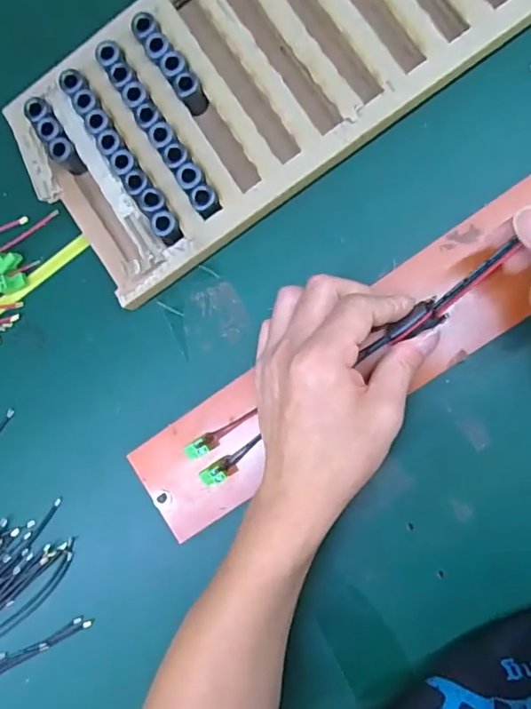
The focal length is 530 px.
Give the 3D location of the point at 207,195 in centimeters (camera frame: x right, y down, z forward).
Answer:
(-3.8, -10.4, 35.0)

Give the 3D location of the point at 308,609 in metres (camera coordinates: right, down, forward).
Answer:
(0.029, 0.172, 0.360)

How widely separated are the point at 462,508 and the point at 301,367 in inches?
6.19

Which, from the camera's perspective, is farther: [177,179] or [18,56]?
[18,56]

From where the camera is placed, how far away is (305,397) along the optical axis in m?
0.288

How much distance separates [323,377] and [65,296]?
8.69 inches

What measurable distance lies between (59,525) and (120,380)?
11.5 cm

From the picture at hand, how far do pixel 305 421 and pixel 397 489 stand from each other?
0.351 ft

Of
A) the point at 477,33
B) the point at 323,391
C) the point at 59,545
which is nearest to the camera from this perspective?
the point at 323,391

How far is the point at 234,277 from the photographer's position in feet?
1.244

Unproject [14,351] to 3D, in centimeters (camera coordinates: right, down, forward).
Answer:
(-19.0, -0.2, 40.5)

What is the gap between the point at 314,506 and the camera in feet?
0.971

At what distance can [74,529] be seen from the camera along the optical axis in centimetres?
39.2

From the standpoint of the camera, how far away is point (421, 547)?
1.157 ft

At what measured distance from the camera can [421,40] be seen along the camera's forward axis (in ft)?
1.103

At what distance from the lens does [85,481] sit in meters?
0.395

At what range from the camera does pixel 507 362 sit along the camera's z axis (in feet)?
1.135

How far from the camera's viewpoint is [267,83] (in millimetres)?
355

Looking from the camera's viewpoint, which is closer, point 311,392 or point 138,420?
point 311,392

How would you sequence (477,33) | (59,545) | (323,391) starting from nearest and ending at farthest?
(323,391) → (477,33) → (59,545)

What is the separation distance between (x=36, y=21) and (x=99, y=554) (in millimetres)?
428

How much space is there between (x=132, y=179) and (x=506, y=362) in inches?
10.81
